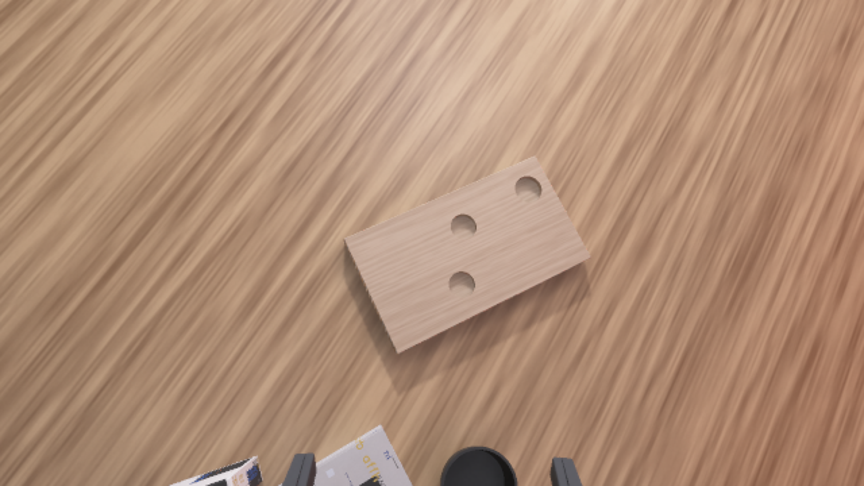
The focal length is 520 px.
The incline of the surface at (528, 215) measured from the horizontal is 0 deg.
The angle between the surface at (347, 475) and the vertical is 90 deg.
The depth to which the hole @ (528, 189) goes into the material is 4 millimetres.
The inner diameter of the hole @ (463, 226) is 17 millimetres.
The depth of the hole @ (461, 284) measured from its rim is 4 millimetres.
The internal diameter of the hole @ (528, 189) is 19 millimetres.
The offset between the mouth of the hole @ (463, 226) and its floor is 4 millimetres.
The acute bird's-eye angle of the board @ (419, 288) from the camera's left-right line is 26 deg.
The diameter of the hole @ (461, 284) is 17 millimetres.
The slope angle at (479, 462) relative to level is 0 deg.
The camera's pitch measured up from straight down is 16 deg.
